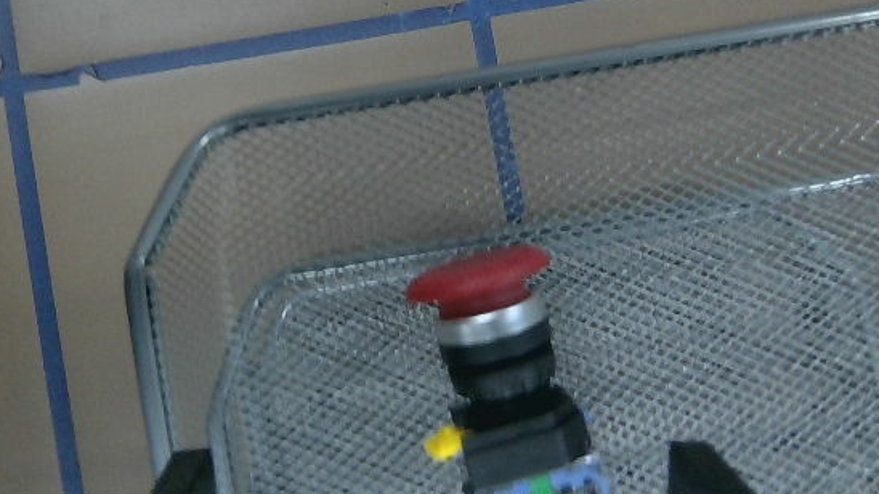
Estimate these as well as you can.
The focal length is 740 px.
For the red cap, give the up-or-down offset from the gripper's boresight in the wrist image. 2.5 cm up
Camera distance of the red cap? 23.0 cm
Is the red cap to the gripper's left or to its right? right
